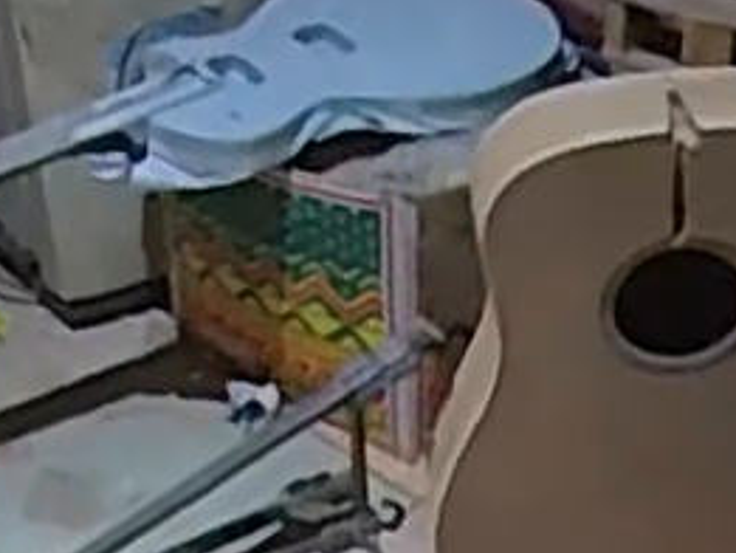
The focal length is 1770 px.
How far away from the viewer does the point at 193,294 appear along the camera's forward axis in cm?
182.8

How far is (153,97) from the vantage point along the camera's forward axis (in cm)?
162.4

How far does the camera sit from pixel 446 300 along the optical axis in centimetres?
162.9

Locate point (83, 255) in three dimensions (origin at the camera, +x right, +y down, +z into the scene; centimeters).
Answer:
(-31.3, -2.4, 192.5)

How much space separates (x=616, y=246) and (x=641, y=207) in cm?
3.7

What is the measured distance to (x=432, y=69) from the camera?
1679 mm

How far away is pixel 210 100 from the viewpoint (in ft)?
5.326

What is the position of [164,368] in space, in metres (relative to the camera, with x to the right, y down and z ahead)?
(-0.214, 0.097, 1.858)

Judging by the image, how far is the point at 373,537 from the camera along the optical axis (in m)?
1.521

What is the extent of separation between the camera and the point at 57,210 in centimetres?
190.1

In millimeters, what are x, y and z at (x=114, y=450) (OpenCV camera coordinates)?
(-254, 174, 1757)

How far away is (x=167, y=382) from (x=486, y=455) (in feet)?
1.680

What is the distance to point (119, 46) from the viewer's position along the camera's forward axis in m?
1.819

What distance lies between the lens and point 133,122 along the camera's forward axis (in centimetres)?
161.0

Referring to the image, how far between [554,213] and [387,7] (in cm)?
53.3

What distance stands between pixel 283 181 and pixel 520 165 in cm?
41.3

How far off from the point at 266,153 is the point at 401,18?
0.225 meters
